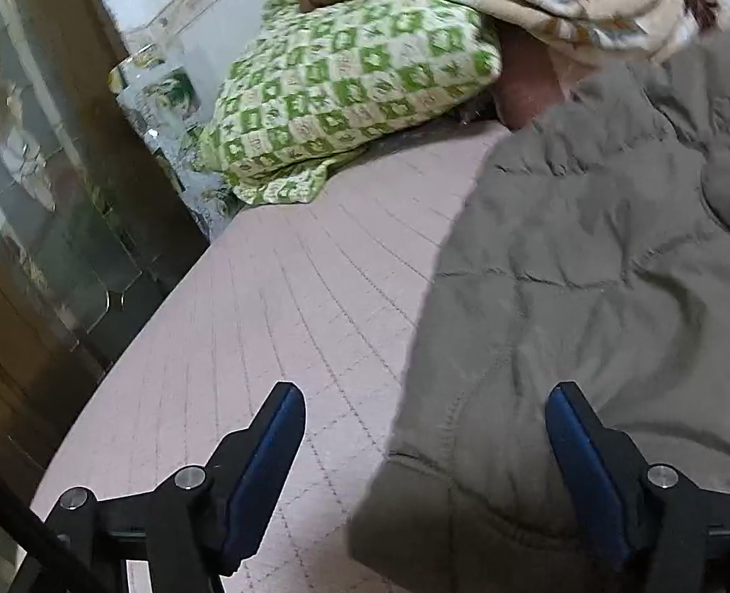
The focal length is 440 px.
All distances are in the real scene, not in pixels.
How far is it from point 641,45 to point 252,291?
57.1 centimetres

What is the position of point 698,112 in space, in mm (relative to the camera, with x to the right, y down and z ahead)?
(166, -93, 158)

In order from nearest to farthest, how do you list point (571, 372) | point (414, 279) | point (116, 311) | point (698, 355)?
point (698, 355)
point (571, 372)
point (414, 279)
point (116, 311)

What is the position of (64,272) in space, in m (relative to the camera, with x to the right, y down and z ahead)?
(-0.691, -0.044, 0.821)

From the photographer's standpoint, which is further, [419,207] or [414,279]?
[419,207]

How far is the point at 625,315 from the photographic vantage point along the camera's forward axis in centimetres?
12.3

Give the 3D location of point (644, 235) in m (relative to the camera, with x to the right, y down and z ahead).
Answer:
(0.104, -0.022, 0.138)

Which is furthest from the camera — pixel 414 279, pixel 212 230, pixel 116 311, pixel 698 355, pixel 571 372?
pixel 212 230

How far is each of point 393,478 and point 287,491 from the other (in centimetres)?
14.2

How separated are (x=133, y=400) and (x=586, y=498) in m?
0.485

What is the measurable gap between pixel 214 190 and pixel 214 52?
0.378 m

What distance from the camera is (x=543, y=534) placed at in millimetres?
89

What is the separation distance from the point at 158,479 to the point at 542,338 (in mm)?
311

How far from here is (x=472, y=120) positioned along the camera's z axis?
24.76 inches

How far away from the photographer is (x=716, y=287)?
10.3cm

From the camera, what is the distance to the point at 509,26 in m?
0.503

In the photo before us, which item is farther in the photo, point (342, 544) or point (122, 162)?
point (122, 162)

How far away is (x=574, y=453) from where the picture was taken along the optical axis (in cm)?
8.3

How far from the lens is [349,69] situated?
529mm

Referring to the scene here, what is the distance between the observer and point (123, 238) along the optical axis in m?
0.955

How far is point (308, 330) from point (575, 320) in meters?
0.269

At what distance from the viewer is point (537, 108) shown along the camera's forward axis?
538 mm

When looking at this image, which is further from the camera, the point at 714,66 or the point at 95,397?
the point at 95,397
